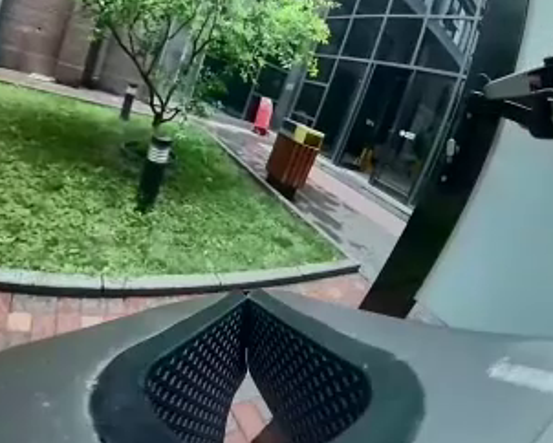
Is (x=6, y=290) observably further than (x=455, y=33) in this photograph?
No

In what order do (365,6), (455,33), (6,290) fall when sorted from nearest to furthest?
(6,290) → (455,33) → (365,6)

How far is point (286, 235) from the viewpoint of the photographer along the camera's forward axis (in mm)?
2276

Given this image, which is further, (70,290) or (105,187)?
(105,187)

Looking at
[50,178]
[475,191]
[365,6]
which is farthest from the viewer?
[365,6]

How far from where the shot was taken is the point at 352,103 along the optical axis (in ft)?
17.200

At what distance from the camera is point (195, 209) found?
206.0cm

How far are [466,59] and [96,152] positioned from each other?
540.3 cm

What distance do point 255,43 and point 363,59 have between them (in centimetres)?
396.6

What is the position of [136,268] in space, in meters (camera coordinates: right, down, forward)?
(-0.688, 0.262, 1.314)

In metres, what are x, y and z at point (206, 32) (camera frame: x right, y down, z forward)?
(-0.695, -1.913, 2.296)

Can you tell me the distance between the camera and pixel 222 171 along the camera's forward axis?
3.040m

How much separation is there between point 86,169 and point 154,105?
0.992 metres

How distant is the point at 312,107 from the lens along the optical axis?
5.941 meters

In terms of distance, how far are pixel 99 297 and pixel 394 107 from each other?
5.257 m

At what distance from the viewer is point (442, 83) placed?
3998 mm

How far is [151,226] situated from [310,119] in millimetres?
5230

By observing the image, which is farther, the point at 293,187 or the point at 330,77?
the point at 330,77

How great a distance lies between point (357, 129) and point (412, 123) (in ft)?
3.720

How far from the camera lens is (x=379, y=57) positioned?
4680 millimetres

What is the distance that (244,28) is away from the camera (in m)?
1.887

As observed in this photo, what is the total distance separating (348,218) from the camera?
320.4 centimetres

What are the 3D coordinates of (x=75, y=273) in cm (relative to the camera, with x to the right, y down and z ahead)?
(-88.0, 28.4, 108.7)
